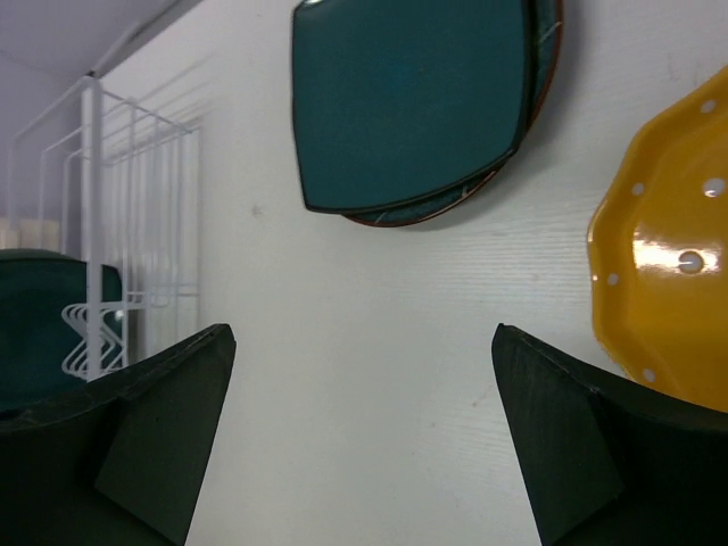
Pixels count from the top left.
Distance (the teal plate located at <410, 97>, the red-rimmed plate located at <438, 209>) (cm) = 8
range the yellow plate located at <671, 296> to the point at <181, 171> (cm) = 50
camera depth of the point at <352, 40> (cm) = 32
closer: the yellow plate located at <671, 296> or the teal plate located at <410, 97> = yellow plate
farther from viewpoint the red-rimmed plate located at <438, 209> vs the point at <609, 322> = red-rimmed plate located at <438, 209>
lens-to-point at <538, 26> distance (cm) = 24
the point at <245, 446> or the point at <588, 451> farther away = point at <245, 446>
the point at <181, 171> depth estimate (cm) = 53
